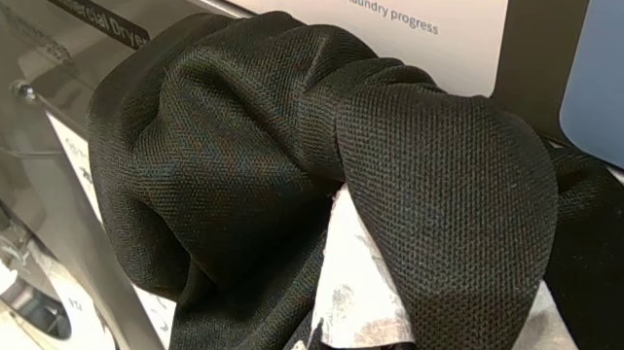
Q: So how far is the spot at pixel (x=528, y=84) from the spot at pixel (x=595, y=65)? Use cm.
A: 1.6
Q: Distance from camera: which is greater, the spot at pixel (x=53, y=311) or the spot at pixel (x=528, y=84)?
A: spot at pixel (x=53, y=311)
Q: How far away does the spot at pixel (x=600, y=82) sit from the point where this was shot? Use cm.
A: 11.7
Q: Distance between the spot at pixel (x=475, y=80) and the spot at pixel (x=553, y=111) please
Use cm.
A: 1.9
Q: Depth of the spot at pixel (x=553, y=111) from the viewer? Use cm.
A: 12.9
